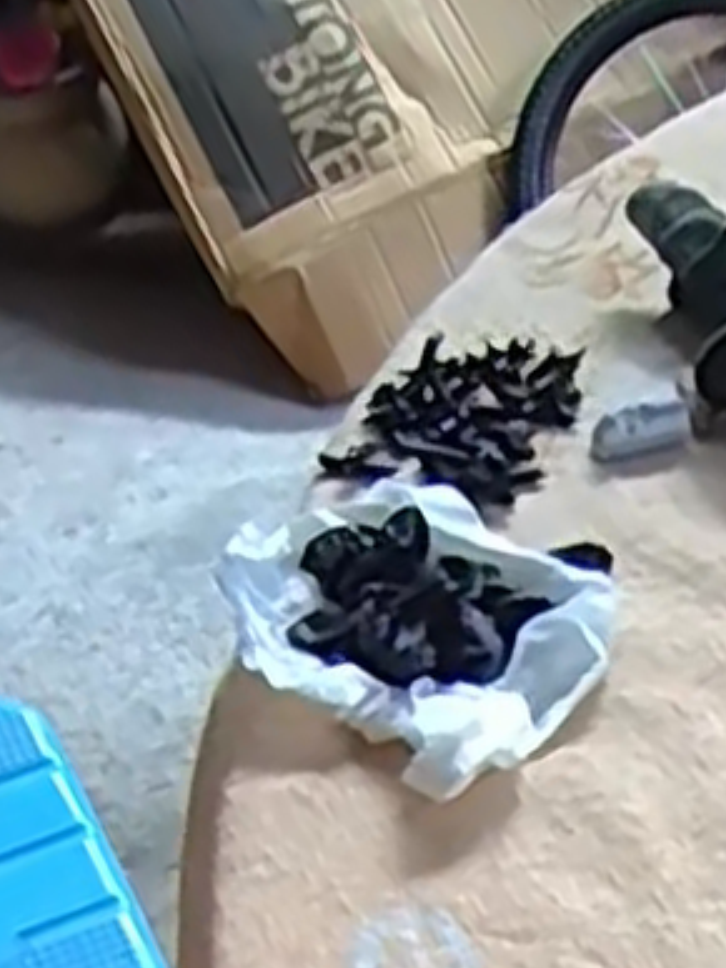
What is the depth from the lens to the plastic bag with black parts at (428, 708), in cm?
46.4
